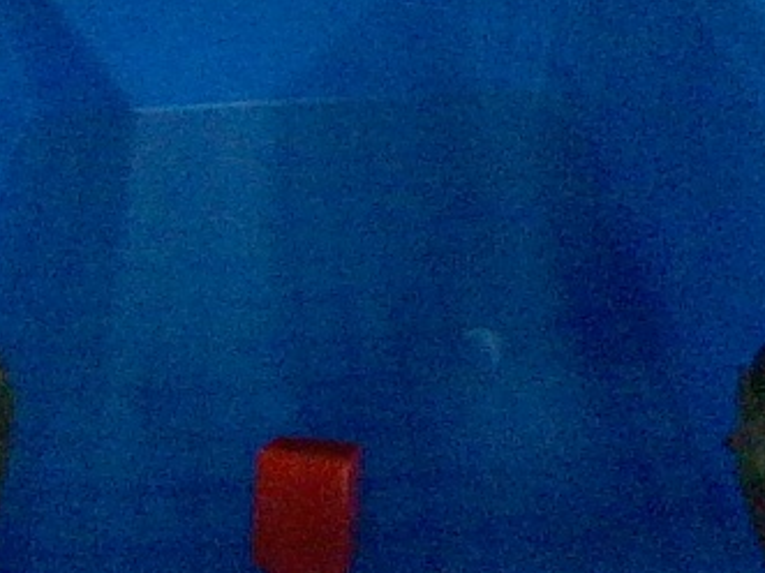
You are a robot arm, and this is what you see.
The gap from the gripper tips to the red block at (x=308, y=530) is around 0.201 metres.
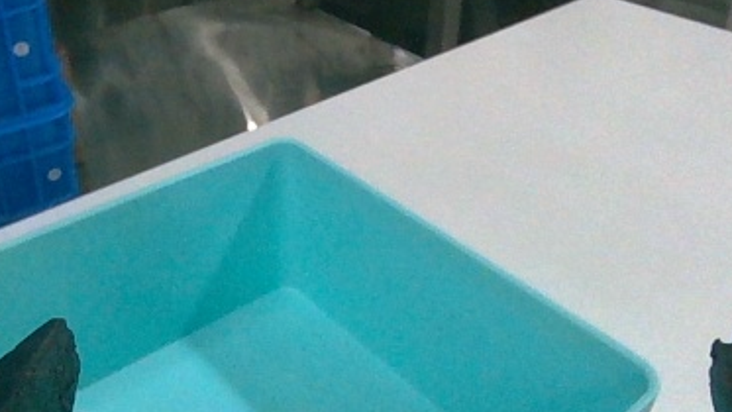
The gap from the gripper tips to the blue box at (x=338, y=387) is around 0.329 metres.
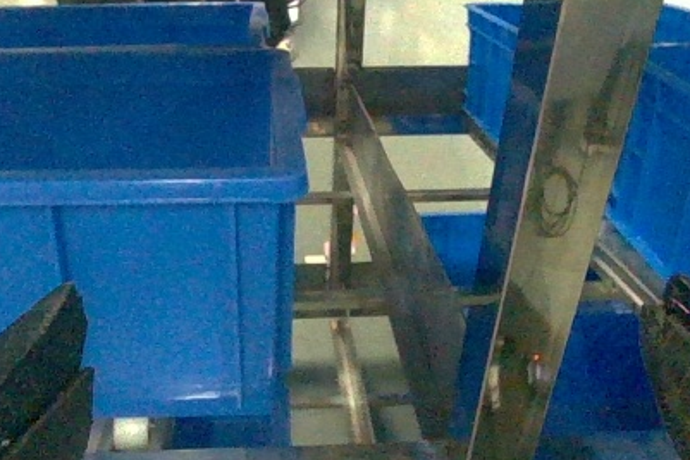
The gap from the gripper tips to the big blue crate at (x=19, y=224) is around 0.332 metres.
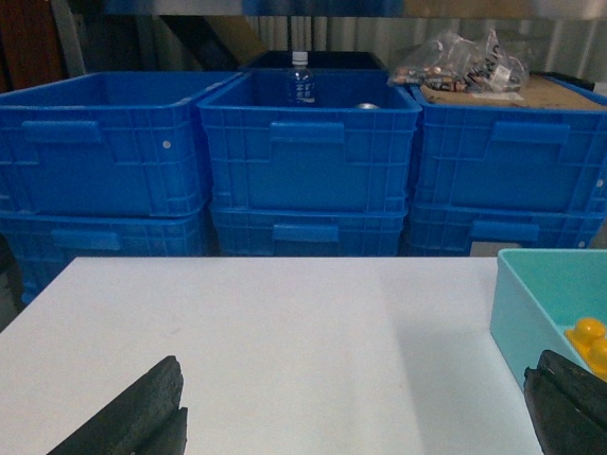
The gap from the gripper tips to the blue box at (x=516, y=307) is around 0.366 metres.
